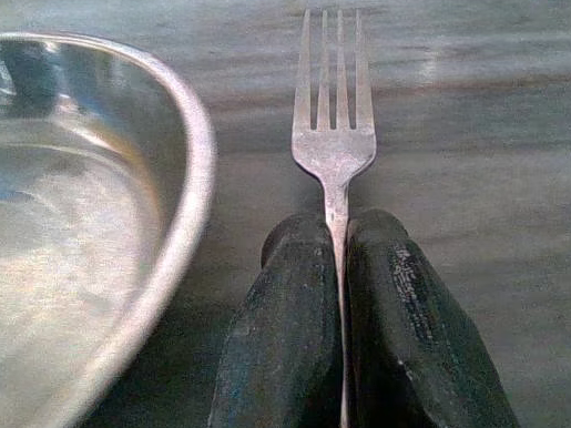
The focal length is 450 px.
Between the silver fork located at (x=334, y=149) and the point at (x=388, y=33), the one closer to the camera is the silver fork located at (x=334, y=149).
Of the point at (x=345, y=260) and the point at (x=360, y=159), the one farther from the camera is the point at (x=360, y=159).
The real-world distance between the silver fork located at (x=334, y=149) and the point at (x=388, y=33) is approximately 9.2 centimetres.
The point at (x=517, y=10) sits 20.0 centimetres from the camera.
